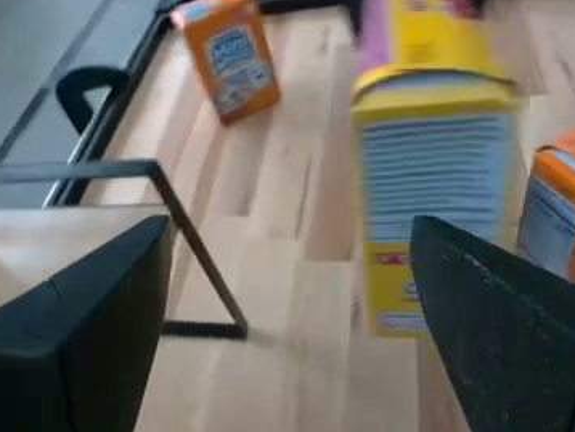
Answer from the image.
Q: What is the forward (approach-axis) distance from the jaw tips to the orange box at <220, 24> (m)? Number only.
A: 0.399
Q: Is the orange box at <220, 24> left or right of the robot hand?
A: left
